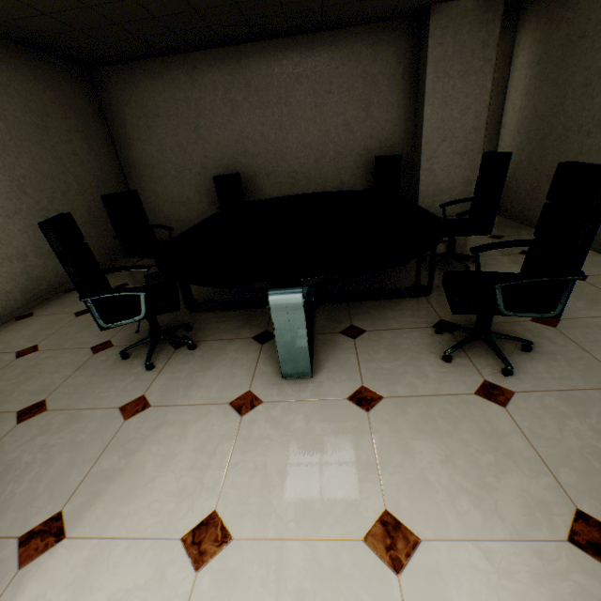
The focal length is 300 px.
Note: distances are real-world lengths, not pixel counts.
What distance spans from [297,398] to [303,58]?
17.6ft

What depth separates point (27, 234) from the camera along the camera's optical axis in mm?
3803

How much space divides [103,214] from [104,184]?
549 mm

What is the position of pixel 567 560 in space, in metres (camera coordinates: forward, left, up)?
(1.06, -0.95, -0.92)

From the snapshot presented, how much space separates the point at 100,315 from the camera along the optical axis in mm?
2094

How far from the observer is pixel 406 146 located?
5.30 meters

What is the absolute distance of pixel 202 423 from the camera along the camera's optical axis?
1799 mm

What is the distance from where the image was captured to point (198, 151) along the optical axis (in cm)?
552

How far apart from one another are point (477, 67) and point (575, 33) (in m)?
1.15

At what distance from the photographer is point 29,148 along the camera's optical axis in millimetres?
3906

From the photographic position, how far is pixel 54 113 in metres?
4.32

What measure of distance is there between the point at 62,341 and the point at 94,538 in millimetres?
2233

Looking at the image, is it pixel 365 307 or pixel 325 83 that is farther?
pixel 325 83

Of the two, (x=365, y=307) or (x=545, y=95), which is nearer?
(x=365, y=307)

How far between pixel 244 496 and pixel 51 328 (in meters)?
3.05

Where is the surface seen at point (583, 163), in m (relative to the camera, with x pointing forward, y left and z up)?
(1.57, -1.48, 0.71)

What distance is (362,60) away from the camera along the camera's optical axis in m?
4.80

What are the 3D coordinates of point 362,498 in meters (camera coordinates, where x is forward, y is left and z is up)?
(1.33, -0.27, -0.87)

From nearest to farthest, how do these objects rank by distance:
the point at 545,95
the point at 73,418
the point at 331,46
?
the point at 73,418, the point at 545,95, the point at 331,46

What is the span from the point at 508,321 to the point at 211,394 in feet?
7.67

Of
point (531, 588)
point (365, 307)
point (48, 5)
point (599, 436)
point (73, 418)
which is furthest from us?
point (48, 5)

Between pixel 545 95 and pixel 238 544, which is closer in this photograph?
pixel 238 544

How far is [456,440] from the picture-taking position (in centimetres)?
152
